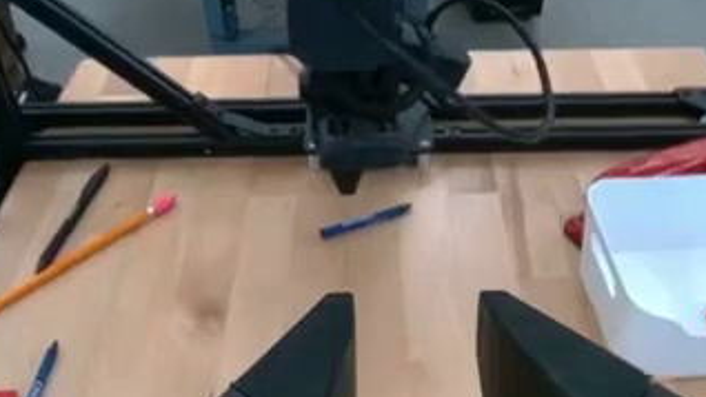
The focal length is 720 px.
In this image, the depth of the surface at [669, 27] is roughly 261.4 cm.
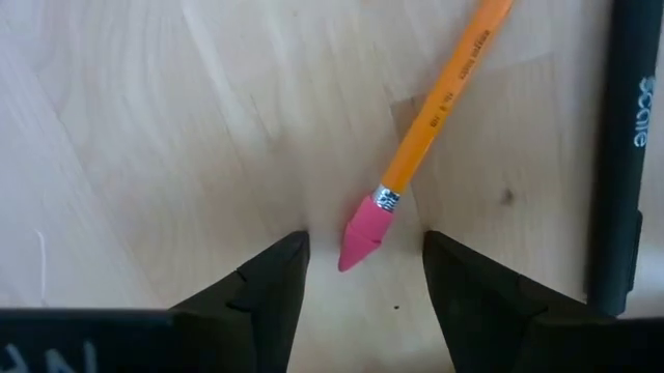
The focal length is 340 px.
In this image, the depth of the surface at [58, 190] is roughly 10.6 cm.
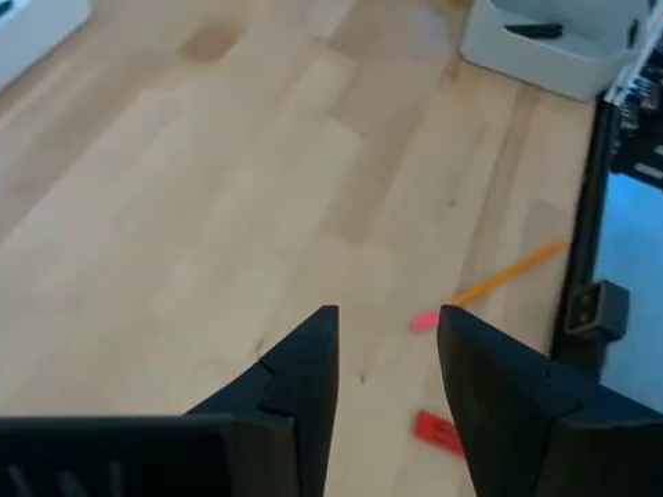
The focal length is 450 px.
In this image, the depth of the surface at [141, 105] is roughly 47.2 cm.
